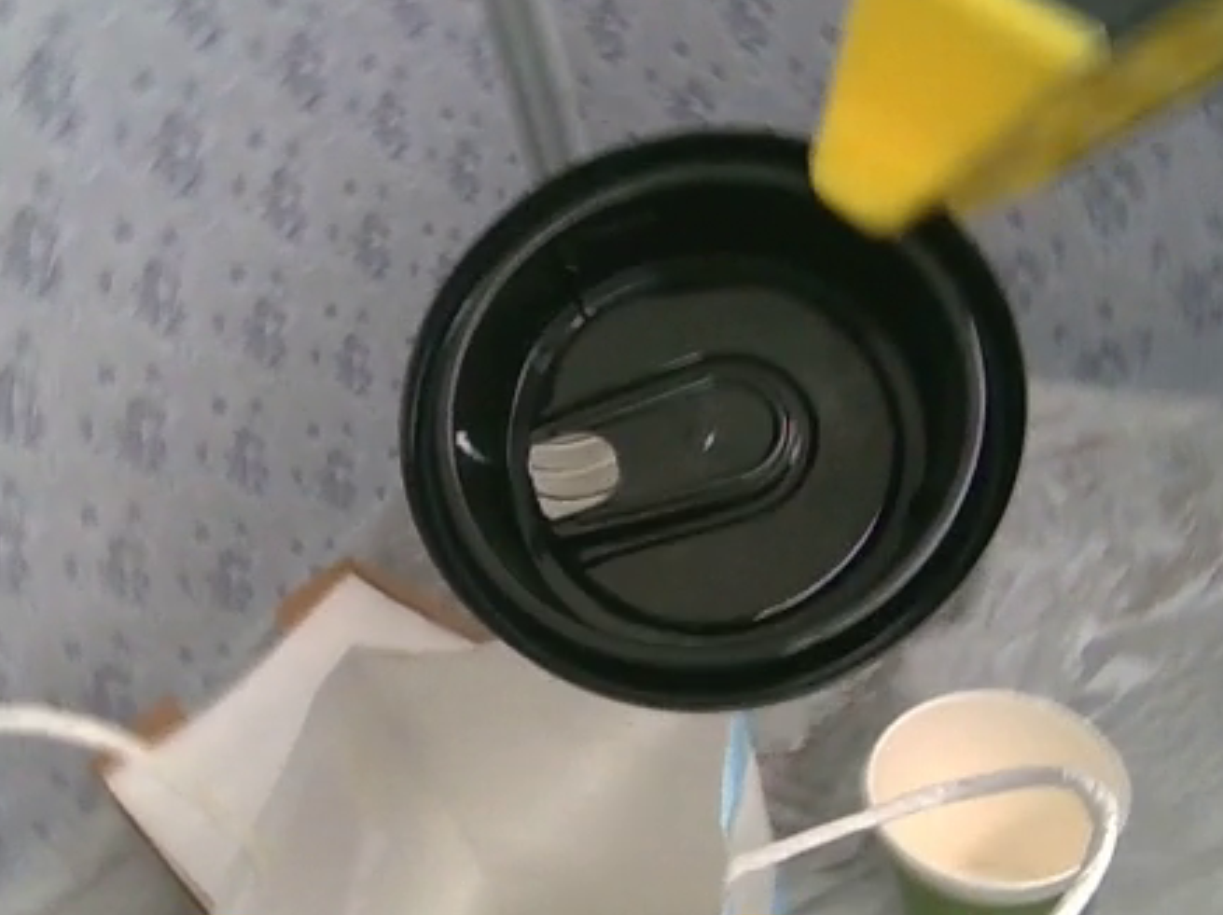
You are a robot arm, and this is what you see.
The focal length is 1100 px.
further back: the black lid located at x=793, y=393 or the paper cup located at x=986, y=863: The paper cup
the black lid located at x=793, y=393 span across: 89 mm
